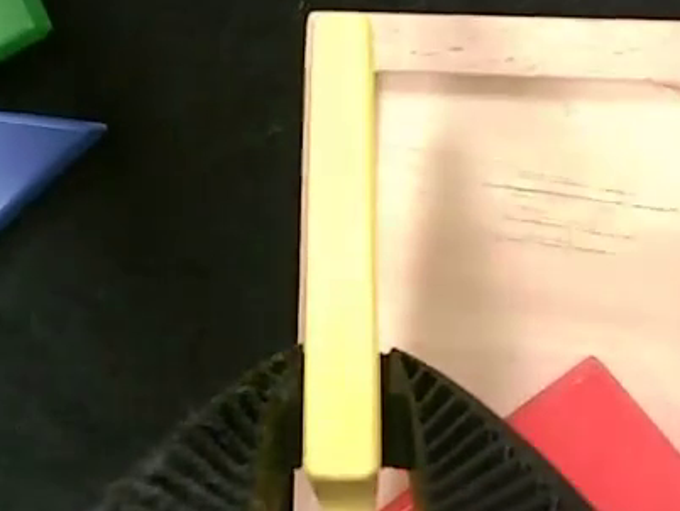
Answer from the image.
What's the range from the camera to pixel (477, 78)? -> 5.9 in
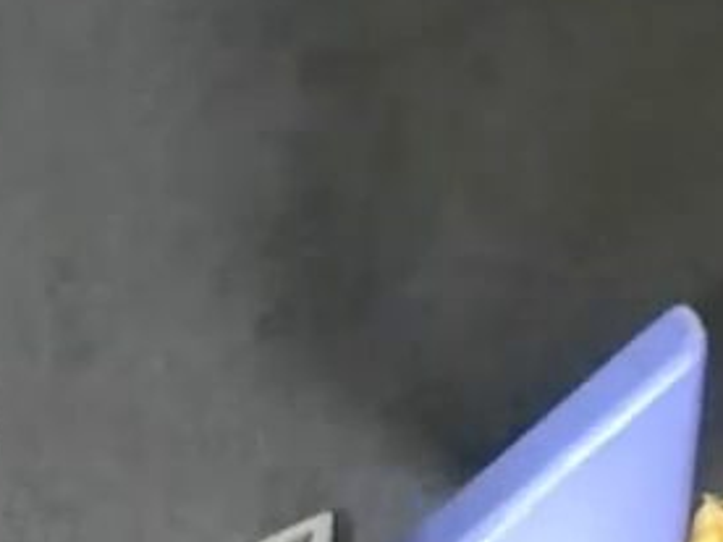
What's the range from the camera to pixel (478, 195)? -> 5.3 in
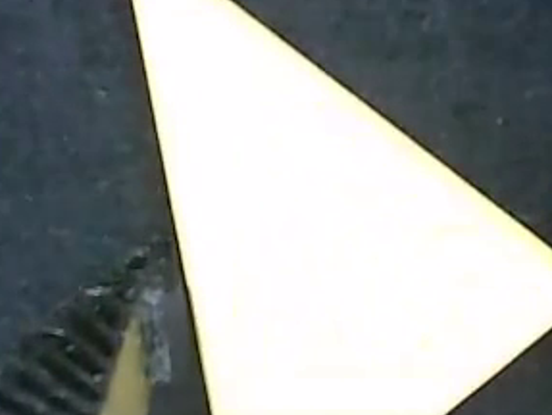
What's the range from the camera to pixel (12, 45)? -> 4.0 in
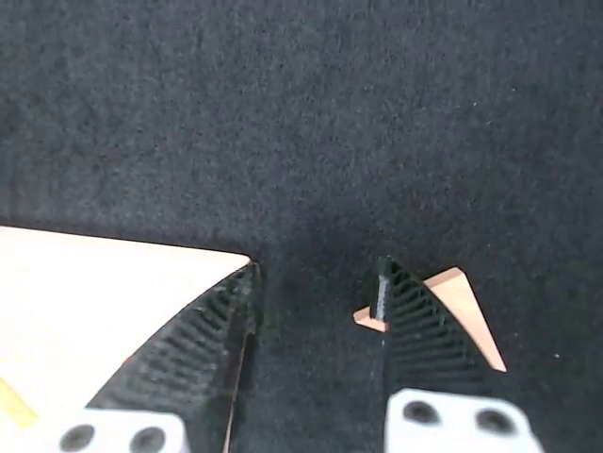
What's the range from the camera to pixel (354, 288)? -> 5.3 in
